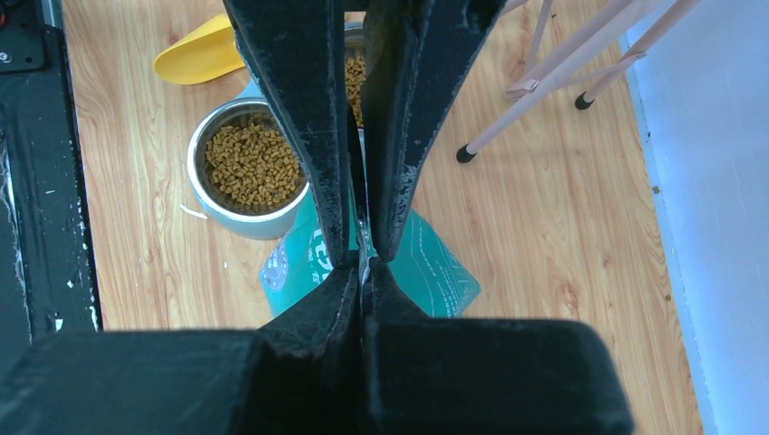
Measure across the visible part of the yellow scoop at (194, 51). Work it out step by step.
Actual size: about 5.5 cm
Edges: (187, 35), (206, 80)
Size in the image = sqrt((206 - 187)^2 + (80 - 35)^2) = 49 px
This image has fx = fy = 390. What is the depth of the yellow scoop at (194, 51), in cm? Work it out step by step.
Depth = focal length * actual size / size in the image = 390 * 5.5 / 49 = 43.8 cm
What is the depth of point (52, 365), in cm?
3.2
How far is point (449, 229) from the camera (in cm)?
48.9
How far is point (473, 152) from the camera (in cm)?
47.2
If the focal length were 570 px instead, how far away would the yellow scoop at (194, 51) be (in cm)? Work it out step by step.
Depth = focal length * actual size / size in the image = 570 * 5.5 / 49 = 64.0 cm
